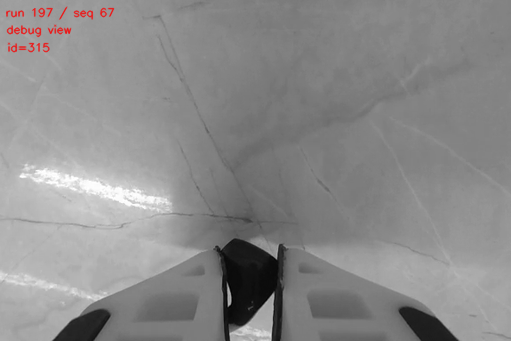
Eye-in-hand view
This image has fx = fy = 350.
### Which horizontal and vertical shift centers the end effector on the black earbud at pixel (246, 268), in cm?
left by 0.1, then up by 0.5

